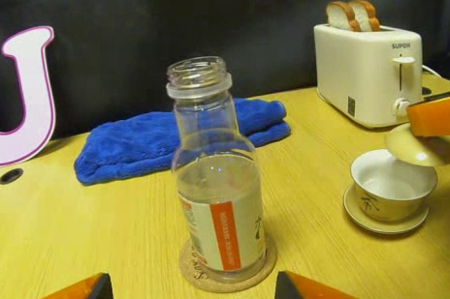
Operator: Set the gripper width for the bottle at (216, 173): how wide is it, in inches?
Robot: 2.0 inches
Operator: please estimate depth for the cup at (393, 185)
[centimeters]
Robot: 25.7 centimeters
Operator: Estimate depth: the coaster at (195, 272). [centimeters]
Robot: 25.4 centimeters
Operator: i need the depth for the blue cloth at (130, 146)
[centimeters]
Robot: 45.8 centimeters
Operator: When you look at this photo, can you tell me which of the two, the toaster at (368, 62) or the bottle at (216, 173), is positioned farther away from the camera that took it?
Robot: the toaster
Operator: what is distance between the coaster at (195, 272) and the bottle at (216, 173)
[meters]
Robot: 0.127 meters
